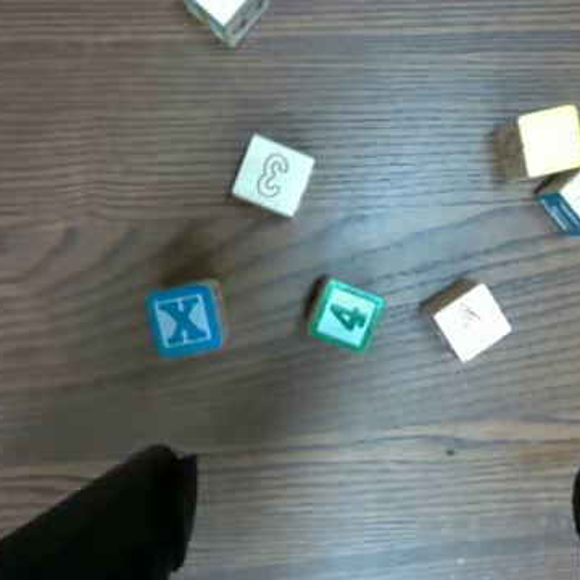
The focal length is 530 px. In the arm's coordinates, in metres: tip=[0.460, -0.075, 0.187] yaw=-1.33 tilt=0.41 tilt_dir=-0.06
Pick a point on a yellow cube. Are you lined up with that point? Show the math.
Yellow cube: pixel (551, 140)
Where the gripper would land: (321, 338)
Offset right in the picture ≈ 0.112 m
Offset up in the picture ≈ 0.097 m
Picture right, in the arm's axes = (cos(yaw), sin(yaw)) = (cos(-1.33), sin(-1.33)) = (0.238, -0.971)
Picture up, in the arm's axes = (-sin(yaw), cos(yaw)) = (0.971, 0.238)
Move = offset right · picture right + offset up · picture up = 0.112 · (0.238, -0.971) + 0.097 · (0.971, 0.238) = (0.121, -0.086) m
Target = tip + move = (0.460, -0.075) + (0.121, -0.086) = (0.581, -0.161) m
Distance to move = √(0.121² + (-0.086)²) = 0.148 m
Lined up (within 0.02 m)? 0.148 ≥ 0.02, so no
